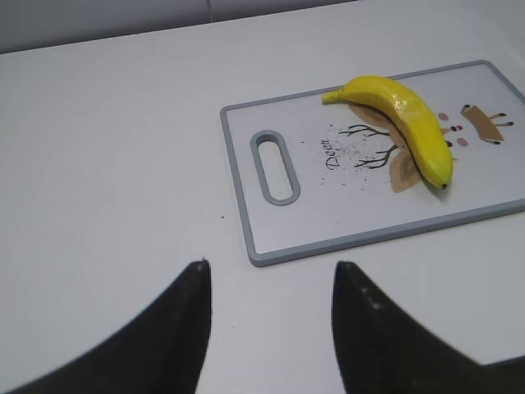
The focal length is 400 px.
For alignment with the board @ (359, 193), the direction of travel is right.
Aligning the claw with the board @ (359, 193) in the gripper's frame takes 3.7 inches right and 3.2 inches down.
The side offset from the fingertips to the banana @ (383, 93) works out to 5.2 inches right.
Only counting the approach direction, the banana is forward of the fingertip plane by 14.7 inches.
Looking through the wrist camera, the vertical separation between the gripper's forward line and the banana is 0.3 inches up.
